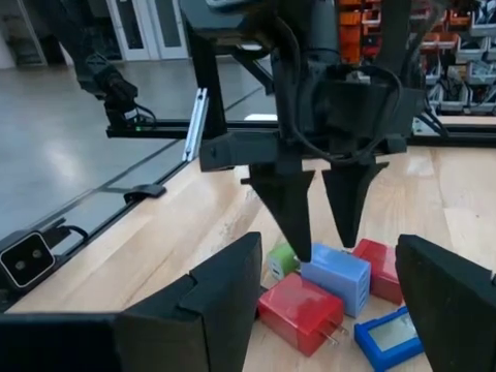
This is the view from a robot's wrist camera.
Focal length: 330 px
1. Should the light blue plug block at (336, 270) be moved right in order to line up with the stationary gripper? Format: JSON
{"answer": false}
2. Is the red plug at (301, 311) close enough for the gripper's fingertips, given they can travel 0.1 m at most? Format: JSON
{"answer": false}
